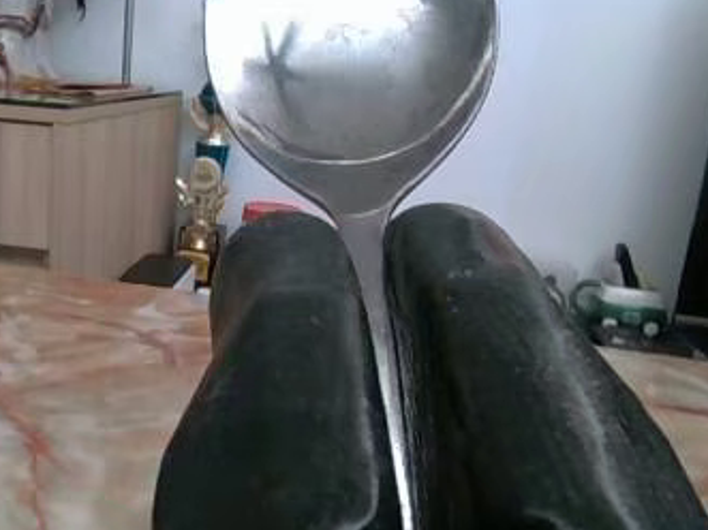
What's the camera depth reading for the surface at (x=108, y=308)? 75.2 cm.
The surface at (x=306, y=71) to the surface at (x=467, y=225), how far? 3.8 cm.
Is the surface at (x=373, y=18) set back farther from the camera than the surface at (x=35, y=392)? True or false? False.
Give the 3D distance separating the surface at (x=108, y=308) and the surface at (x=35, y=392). 21.9 cm.
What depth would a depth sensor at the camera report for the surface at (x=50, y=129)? 101.7 cm.
